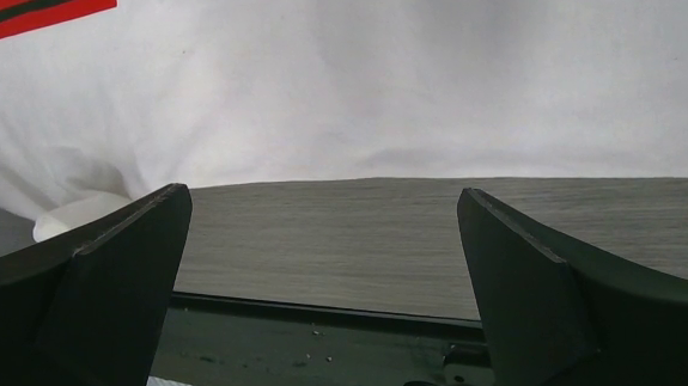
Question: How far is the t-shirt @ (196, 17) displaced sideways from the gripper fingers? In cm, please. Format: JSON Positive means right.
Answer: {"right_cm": -6.7}

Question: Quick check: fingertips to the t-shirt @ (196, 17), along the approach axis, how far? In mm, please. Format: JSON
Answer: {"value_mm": 121}

